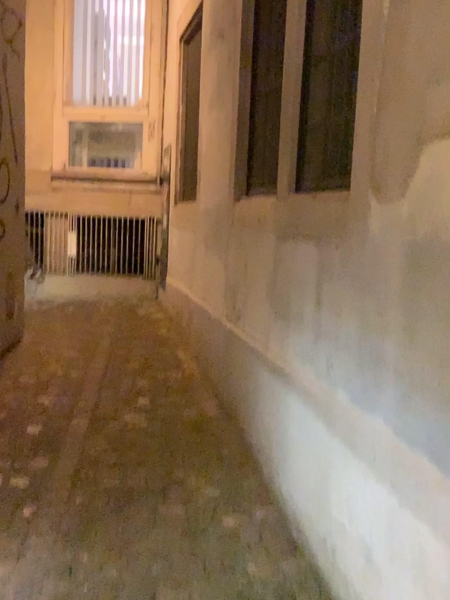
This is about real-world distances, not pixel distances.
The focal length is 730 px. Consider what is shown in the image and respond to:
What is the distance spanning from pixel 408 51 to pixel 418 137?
0.73ft

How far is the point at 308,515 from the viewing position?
2349 mm

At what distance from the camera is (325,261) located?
2.29m

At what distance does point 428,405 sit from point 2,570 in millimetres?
1394

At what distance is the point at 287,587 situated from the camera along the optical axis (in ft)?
7.10

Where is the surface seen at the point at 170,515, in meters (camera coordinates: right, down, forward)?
(-0.19, 0.76, 2.58)

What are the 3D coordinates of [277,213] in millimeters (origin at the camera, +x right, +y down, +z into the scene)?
(205, -340, 2846)

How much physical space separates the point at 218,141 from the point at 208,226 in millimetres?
505

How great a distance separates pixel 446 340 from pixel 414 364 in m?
0.15

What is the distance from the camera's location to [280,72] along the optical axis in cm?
285

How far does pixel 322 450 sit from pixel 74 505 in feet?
3.17

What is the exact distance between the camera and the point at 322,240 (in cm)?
234

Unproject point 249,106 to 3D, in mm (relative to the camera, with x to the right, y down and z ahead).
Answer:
(115, -899, 3373)

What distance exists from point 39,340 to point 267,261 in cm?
249

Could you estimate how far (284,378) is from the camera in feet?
8.61

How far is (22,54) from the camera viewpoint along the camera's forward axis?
497 centimetres

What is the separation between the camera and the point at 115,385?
403 centimetres

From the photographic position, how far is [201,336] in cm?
418
